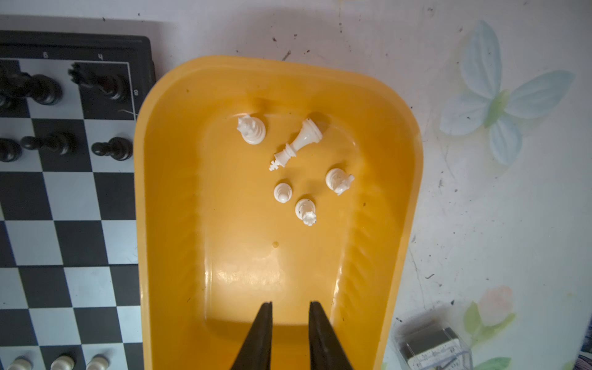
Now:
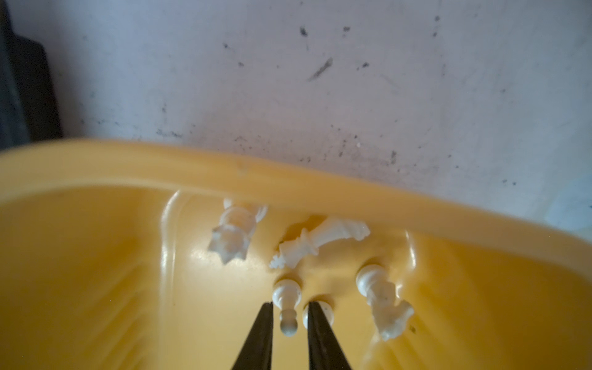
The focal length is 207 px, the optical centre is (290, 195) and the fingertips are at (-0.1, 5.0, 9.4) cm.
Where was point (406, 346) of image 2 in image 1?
[363, 217]
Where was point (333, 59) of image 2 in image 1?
[291, 50]
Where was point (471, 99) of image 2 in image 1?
[369, 61]
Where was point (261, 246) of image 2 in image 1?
[263, 156]
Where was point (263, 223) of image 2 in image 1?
[262, 145]
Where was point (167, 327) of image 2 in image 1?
[209, 225]
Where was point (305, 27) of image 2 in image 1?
[275, 37]
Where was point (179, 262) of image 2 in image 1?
[217, 174]
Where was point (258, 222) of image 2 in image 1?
[259, 143]
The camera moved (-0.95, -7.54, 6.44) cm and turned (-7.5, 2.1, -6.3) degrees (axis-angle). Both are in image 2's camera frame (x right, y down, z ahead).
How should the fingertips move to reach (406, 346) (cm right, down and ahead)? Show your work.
Match in image 1: (363, 217)
Lens distortion: small
With the camera's turn undone = (363, 217) rotated by (7.5, -2.1, 6.3) degrees = (353, 197)
Disparity in y = 197 − 346 = -149 px
Pixels from centre = 197 − 195 = 2 px
Depth = (focal length × move down − pixels from centre × move ahead) / disparity = (207 × (-7.54) − 2 × 6.44) / (-149) = (-1560.78 − 12.88) / (-149) = -1573.66 / (-149) = 10.6 cm
Right of the camera ≈ 6.0 cm
Down from the camera ≈ 7.3 cm
From the fingertips = (right, down, depth) − fingertips = (6.0, 7.3, 10.6) − (-0.1, 5.0, 9.4) = (6.1, 2.3, 1.2) cm
Between the fingers? no
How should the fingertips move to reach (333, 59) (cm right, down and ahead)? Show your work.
Match in image 1: (291, 50)
Lens distortion: small, but non-square pixels can throw off triangulation
Depth by eye ≈ 8.3 cm
Right of the camera ≈ 1.8 cm
Down from the camera ≈ -5.1 cm
From the fingertips = (right, down, depth) − fingertips = (1.8, -5.1, 8.3) − (-0.1, 5.0, 9.4) = (1.9, -10.1, -1.1) cm
Between the fingers? no
